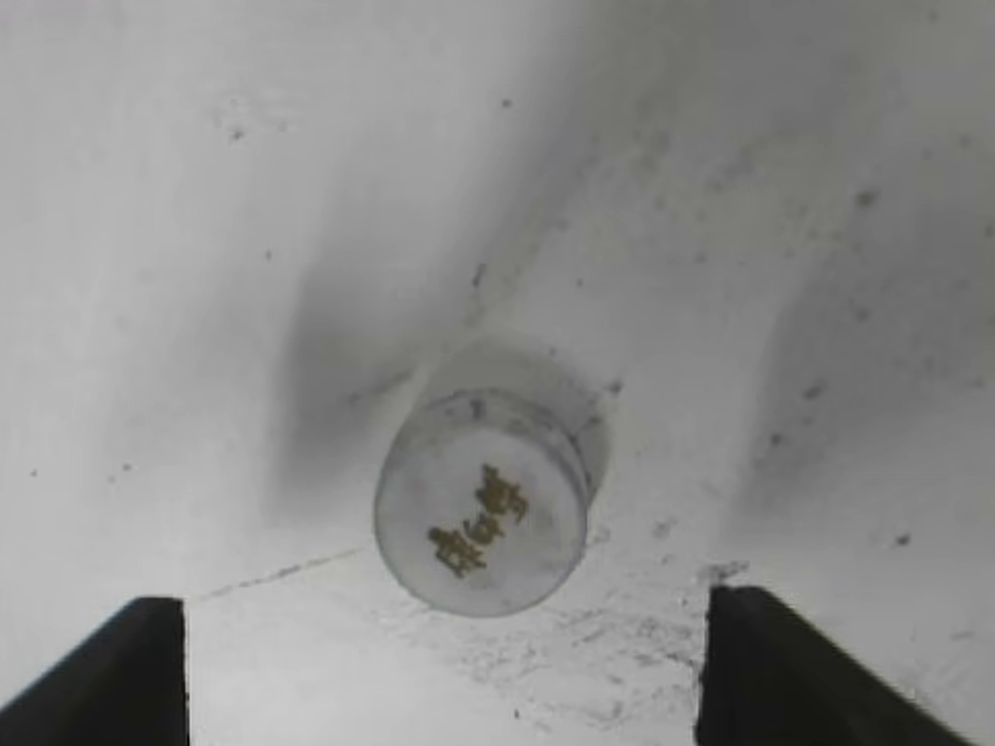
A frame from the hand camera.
What left/right and up/down correction puts the white cap @ (485, 503) dead ahead of the jaws (cm)? A rough figure will do. Return JSON. Positive means right and up.
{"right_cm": 1, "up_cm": 1}
